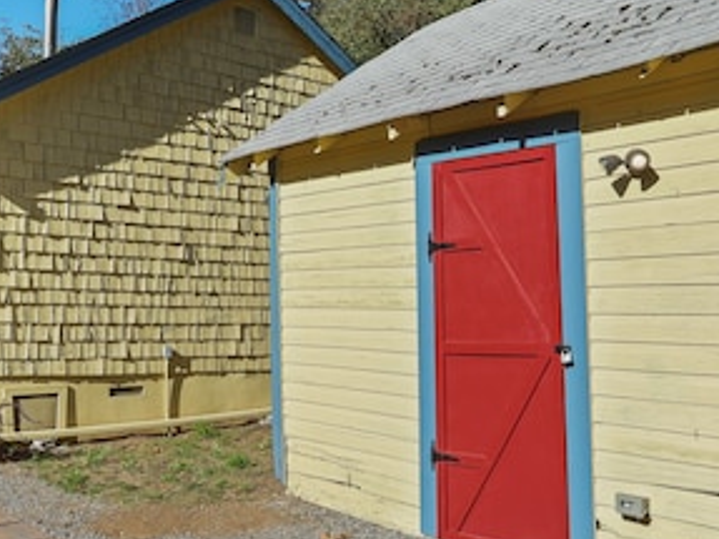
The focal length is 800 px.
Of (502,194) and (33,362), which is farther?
(33,362)

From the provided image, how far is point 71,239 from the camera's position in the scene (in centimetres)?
823

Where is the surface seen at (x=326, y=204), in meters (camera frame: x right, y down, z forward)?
(-0.28, -0.50, 6.28)

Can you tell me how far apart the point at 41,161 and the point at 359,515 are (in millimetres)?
4940

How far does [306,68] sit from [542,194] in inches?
257

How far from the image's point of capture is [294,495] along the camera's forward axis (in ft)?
21.0

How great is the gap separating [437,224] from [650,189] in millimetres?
1319

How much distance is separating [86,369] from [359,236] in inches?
156

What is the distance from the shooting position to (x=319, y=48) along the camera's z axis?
1083 cm

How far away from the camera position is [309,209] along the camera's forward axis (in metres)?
6.44

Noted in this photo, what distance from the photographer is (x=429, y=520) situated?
5382 mm

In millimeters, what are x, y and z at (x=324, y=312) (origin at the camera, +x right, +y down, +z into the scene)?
(-299, 331, 6238)

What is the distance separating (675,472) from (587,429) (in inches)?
18.2

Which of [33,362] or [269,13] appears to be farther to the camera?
[269,13]

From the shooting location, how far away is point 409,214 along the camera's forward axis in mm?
5652

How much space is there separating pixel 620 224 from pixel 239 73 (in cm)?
648

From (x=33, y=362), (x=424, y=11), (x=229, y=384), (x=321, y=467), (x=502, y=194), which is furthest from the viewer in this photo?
(x=424, y=11)

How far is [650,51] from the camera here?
172 inches

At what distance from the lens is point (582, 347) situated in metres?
4.75

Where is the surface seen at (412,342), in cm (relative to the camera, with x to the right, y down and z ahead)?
(32, 49, 557)

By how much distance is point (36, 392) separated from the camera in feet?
25.8

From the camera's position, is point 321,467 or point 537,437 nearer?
point 537,437

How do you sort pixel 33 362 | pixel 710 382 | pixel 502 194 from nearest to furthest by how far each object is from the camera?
pixel 710 382 < pixel 502 194 < pixel 33 362
